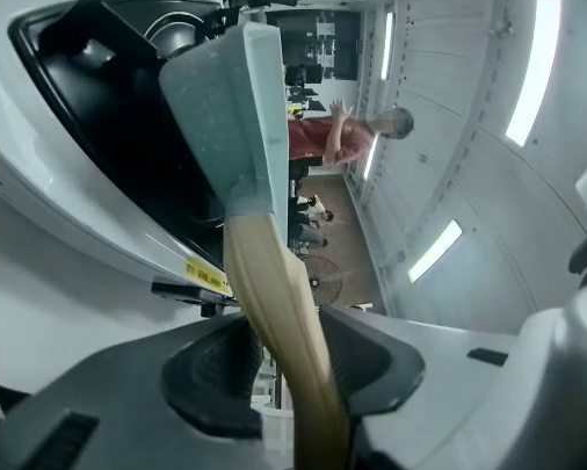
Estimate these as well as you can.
Can you tell how far the spot at pixel (319, 207) is from the camera?
Answer: The distance between the lens and the spot at pixel (319, 207) is 3.03 metres.
From the camera, how far is the spot at pixel (356, 230)?
Answer: The spot at pixel (356, 230) is at a depth of 4.09 metres.
Looking at this photo, is the spot at pixel (392, 77) or the spot at pixel (378, 167) farther from where the picture was taken?
Answer: Depth comparison of the spot at pixel (392, 77) and the spot at pixel (378, 167): the farther is the spot at pixel (378, 167).
